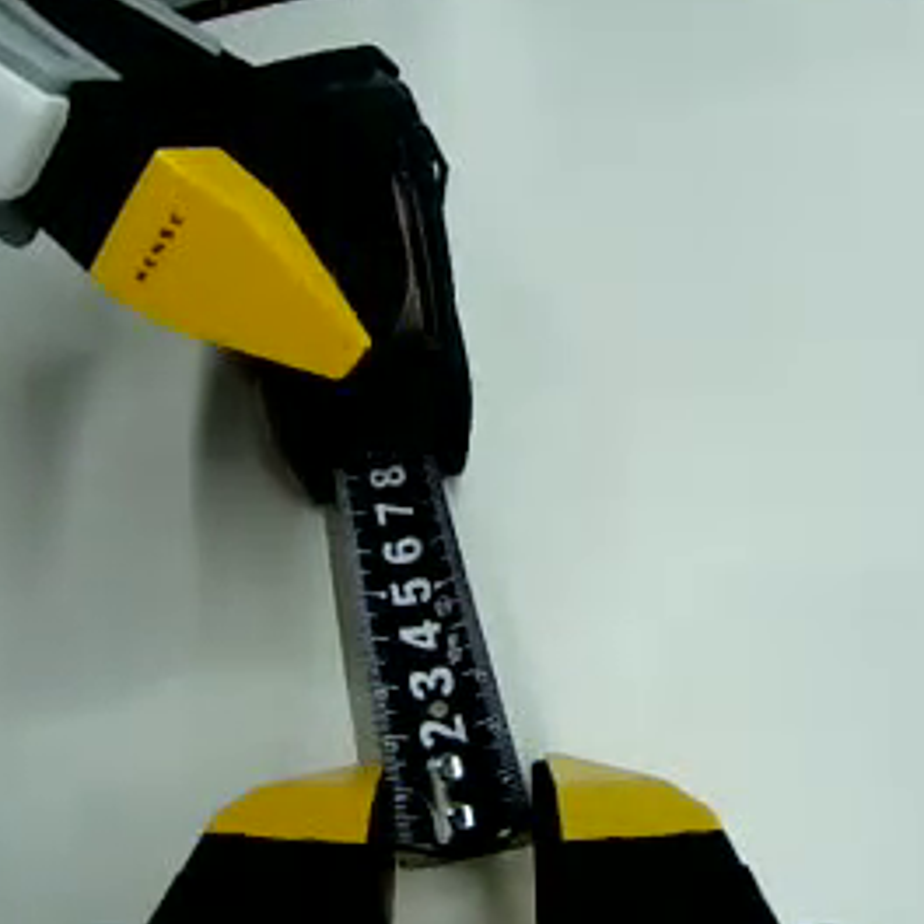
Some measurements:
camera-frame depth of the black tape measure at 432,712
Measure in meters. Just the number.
0.12

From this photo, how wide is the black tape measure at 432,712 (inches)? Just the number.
1

